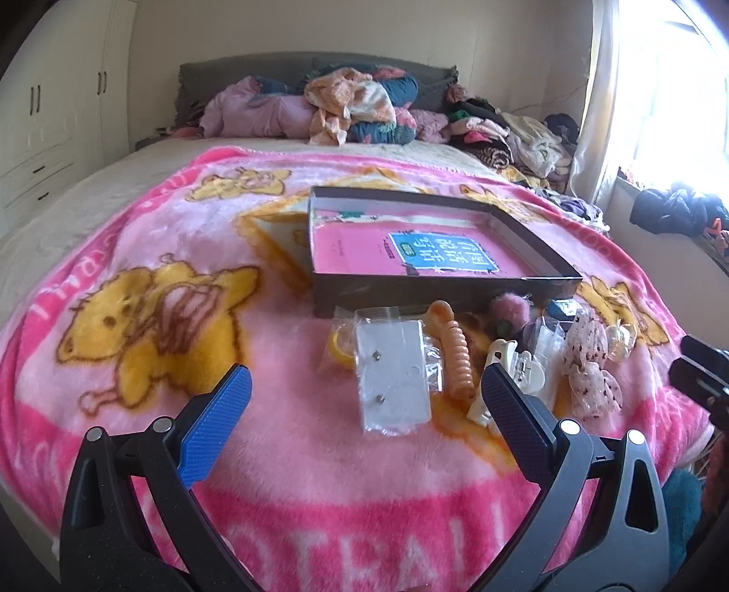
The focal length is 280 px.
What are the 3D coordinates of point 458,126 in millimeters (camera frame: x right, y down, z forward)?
(602, -1045, 1501)

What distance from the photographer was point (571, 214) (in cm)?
112.6

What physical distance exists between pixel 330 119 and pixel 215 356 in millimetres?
1171

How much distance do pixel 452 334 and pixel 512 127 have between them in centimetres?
197.1

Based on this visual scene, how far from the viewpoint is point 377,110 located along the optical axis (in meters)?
1.056

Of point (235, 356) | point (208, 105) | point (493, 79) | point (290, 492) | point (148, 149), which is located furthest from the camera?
point (493, 79)

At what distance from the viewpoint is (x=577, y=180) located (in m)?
1.375

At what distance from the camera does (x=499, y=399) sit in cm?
9.1

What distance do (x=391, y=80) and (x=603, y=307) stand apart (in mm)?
1424

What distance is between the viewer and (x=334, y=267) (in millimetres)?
276

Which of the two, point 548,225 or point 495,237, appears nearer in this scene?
point 495,237

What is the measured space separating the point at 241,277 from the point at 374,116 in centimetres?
112.1

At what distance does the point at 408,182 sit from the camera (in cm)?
59.3

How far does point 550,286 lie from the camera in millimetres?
245

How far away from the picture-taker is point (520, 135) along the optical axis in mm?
1440

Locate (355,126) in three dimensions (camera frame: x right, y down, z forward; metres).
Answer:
(-0.038, -0.725, 1.095)

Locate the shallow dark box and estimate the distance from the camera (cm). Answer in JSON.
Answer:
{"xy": [553, 284], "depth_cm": 24.4}

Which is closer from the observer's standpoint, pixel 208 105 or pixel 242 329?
pixel 242 329

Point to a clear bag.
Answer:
(394, 378)

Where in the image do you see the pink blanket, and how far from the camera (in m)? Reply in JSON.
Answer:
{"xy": [282, 455], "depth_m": 0.129}
